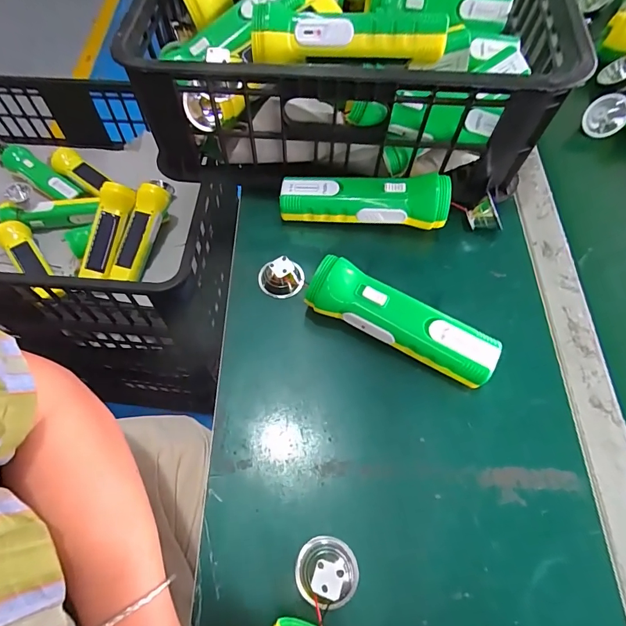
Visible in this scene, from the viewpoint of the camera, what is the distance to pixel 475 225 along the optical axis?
0.42 meters

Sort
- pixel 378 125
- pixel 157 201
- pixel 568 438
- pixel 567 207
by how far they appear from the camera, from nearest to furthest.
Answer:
pixel 568 438 < pixel 378 125 < pixel 567 207 < pixel 157 201

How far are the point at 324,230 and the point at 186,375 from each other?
1.689ft

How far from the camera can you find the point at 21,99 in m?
0.69

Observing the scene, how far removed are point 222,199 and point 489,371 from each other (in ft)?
1.81

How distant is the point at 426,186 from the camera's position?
1.295 feet

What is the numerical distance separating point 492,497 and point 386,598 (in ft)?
0.36

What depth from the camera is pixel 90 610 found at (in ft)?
0.72

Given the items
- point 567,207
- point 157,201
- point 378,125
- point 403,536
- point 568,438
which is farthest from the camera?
point 157,201

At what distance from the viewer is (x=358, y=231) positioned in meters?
0.43

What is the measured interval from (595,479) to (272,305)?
29.8 cm

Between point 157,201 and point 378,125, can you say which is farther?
point 157,201

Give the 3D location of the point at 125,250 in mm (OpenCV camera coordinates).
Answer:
(-305, -102, 630)

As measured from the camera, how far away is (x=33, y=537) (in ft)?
0.67

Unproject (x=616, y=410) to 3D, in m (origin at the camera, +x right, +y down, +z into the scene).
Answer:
(0.248, 0.080, 0.346)

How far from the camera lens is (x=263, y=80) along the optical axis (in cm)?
34.0

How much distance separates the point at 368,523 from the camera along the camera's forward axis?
303 mm

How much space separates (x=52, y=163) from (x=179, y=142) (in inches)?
17.81

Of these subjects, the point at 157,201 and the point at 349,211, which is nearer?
the point at 349,211

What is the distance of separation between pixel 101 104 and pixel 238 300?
0.56m

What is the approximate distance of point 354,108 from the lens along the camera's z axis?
1.197ft

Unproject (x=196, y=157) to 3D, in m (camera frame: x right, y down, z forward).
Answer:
(-0.130, -0.172, 0.437)
